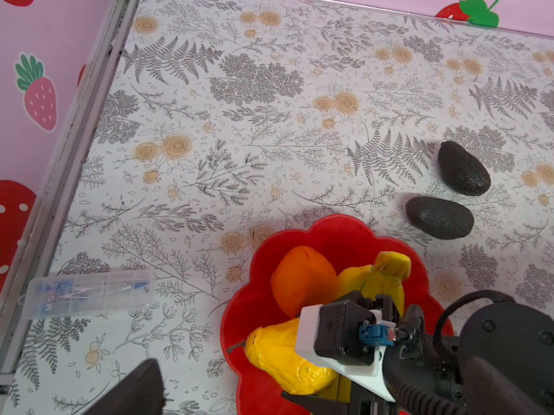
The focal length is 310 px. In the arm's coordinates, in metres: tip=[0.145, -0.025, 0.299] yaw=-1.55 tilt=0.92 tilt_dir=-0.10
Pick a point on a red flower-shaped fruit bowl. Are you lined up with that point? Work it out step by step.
Red flower-shaped fruit bowl: pixel (331, 230)
Spot straight below the gripper: (276, 361)
Offset right in the picture ≈ 0.060 m
Offset up in the picture ≈ 0.137 m
Picture right, in the arm's axes = (cos(yaw), sin(yaw)) = (cos(-1.55), sin(-1.55)) = (0.021, -1.000)
Picture up, in the arm's axes = (-sin(yaw), cos(yaw)) = (1.000, 0.021)
Move = offset right × picture right + offset up × picture up = 0.060 × (0.021, -1.000) + 0.137 × (1.000, 0.021) = (0.138, -0.057) m
Goal = tip + move = (0.145, -0.025) + (0.138, -0.057) = (0.283, -0.082) m
Length of the move = √(0.138² + (-0.057)²) = 0.149 m
Lined up (within 0.02 m)? 0.149 ≥ 0.02, so no
